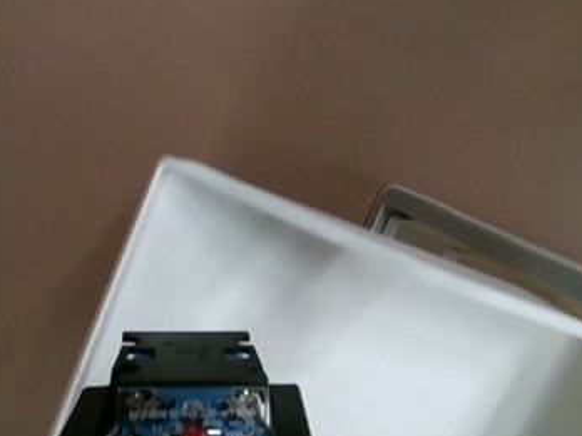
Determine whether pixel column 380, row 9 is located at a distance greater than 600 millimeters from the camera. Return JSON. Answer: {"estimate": false}
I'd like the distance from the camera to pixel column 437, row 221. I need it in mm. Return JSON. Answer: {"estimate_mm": 346}
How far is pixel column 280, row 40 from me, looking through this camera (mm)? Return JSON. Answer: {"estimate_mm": 366}
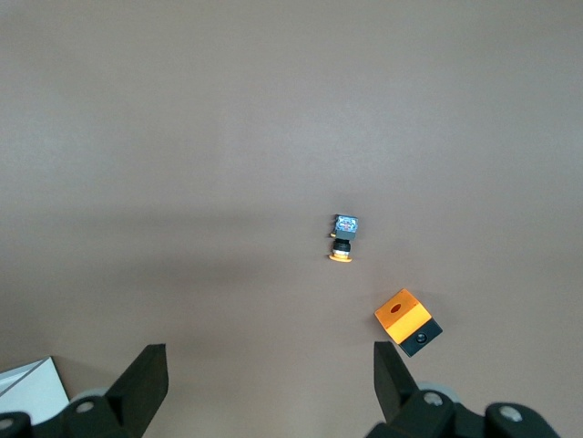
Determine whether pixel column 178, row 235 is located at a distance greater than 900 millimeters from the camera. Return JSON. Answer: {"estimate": false}
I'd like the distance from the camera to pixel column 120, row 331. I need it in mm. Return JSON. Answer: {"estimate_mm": 624}
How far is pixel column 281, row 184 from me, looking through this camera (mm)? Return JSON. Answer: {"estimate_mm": 598}
